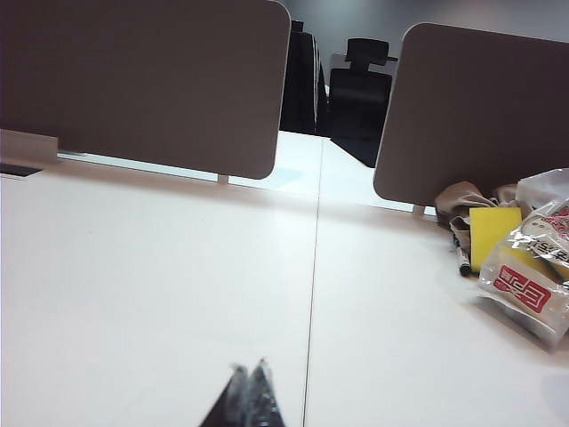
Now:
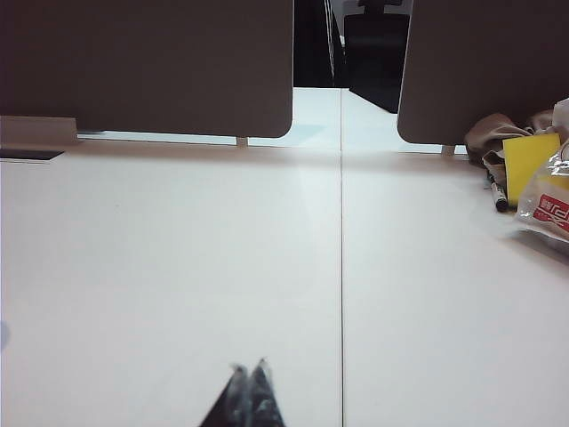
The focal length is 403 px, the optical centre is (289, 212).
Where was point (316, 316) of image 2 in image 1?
[283, 366]
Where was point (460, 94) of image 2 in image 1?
[433, 160]
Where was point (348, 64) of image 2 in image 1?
[331, 113]
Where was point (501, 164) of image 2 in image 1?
[467, 230]
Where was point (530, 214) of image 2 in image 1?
[491, 283]
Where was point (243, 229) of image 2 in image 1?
[217, 268]
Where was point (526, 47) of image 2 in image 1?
[496, 125]
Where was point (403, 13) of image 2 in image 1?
[386, 73]
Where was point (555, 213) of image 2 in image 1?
[513, 284]
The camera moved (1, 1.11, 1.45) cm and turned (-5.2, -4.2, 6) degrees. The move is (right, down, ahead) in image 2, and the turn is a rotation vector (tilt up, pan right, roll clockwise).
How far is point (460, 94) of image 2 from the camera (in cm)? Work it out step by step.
Match in image 1: (433, 160)
Lens distortion: small
With the camera's turn undone = (433, 160) rotated by (5.2, 4.2, -6) degrees = (462, 103)
Disparity in y = 103 - 94 = 9 px, too small to triangulate
Depth ≈ 71.1 cm
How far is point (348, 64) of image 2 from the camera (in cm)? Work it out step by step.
Match in image 1: (331, 113)
Lens distortion: small
With the camera's turn undone = (331, 113) rotated by (5.2, 4.2, -6) degrees = (350, 66)
Disparity in x = 350 - 348 = 2 px, too small to triangulate
Depth ≈ 279.7 cm
